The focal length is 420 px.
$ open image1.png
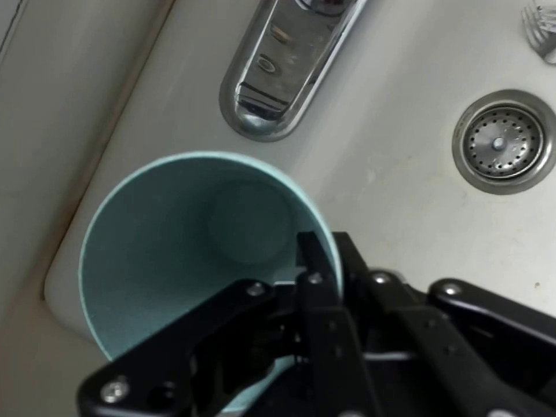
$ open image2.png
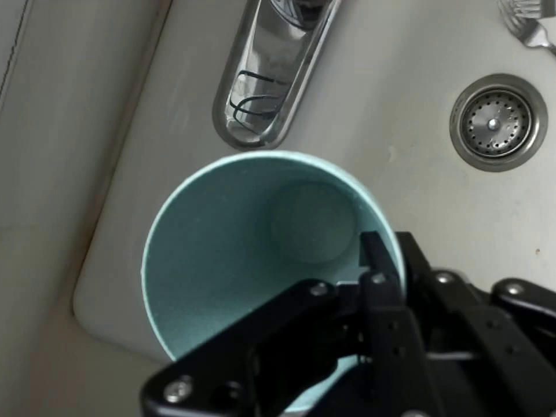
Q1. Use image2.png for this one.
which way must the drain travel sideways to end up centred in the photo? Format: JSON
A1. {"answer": "left"}

